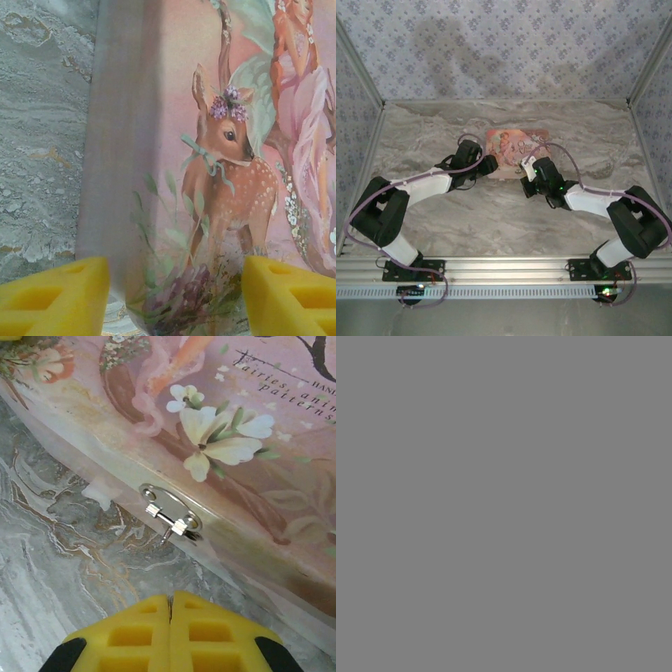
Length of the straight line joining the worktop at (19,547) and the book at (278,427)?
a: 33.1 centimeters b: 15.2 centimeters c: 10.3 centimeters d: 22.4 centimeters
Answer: b: 15.2 centimeters
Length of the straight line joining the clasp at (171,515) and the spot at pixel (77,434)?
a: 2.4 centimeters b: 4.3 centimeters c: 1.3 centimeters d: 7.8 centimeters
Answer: b: 4.3 centimeters
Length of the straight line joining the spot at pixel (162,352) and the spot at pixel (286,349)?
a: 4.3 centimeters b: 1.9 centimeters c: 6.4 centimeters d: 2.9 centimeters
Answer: a: 4.3 centimeters
